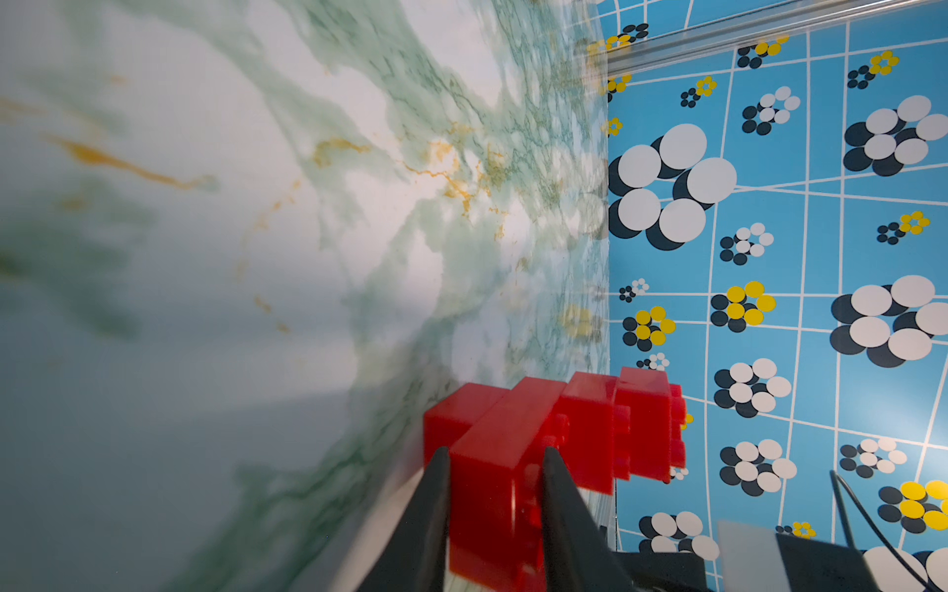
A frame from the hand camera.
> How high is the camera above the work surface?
6.7 cm
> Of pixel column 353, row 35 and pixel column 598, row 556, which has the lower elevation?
pixel column 353, row 35
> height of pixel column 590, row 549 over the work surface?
5.8 cm
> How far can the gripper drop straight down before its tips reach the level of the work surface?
2.7 cm
